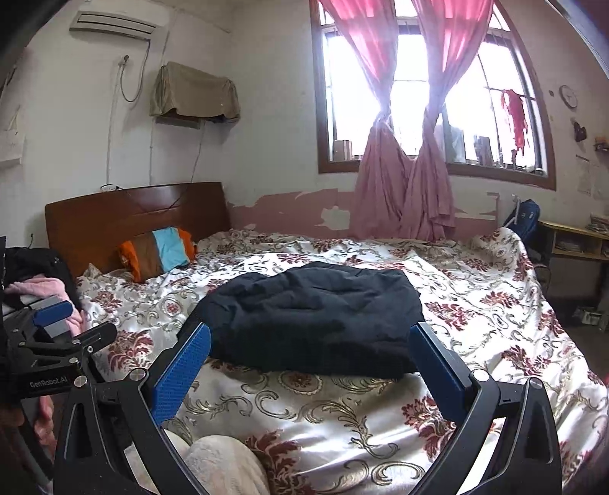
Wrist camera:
**Question:** The spot at pixel [404, 381] vs the spot at pixel [227, 155]: is the first one nearer the camera? (Y/N)
**Answer:** Y

**Question:** The spot at pixel [289, 321] vs the spot at pixel [161, 212]: is the first one nearer the camera? (Y/N)
**Answer:** Y

**Question:** The spot at pixel [217, 153] vs the spot at pixel [415, 116]: is the first one nearer the camera? (Y/N)
**Answer:** N

**Question:** Along the viewing direction, how far away is the spot at pixel [139, 111]?
**Answer:** Judging by eye, the spot at pixel [139, 111] is 115 centimetres from the camera.

**Question:** Distance between the spot at pixel [217, 153] and the spot at pixel [415, 116] please
**Answer:** A string stretched from the spot at pixel [217, 153] to the spot at pixel [415, 116] would measure 165 centimetres.

**Question:** Could you work out the distance between the spot at pixel [139, 111] and the spot at pixel [289, 321]?
**Answer:** A straight line from the spot at pixel [139, 111] to the spot at pixel [289, 321] would be 174 centimetres long.

**Question:** Checking: how far is the spot at pixel [404, 381] from the spot at pixel [227, 155]?
**Answer:** The distance of the spot at pixel [404, 381] from the spot at pixel [227, 155] is about 211 centimetres.

